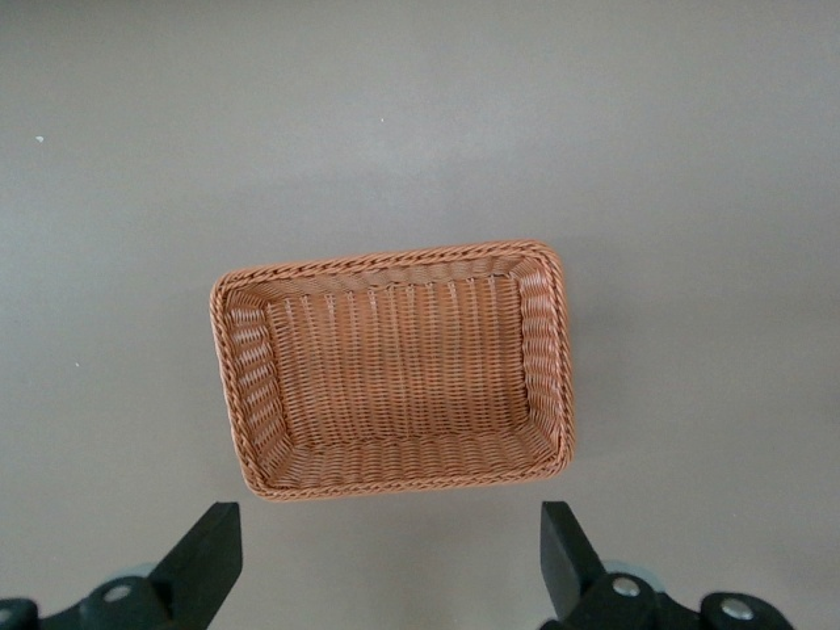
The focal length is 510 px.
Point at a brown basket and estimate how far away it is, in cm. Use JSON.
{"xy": [407, 370], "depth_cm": 55.9}
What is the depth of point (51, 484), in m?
0.59
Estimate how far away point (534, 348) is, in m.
0.53
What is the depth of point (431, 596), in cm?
60.6
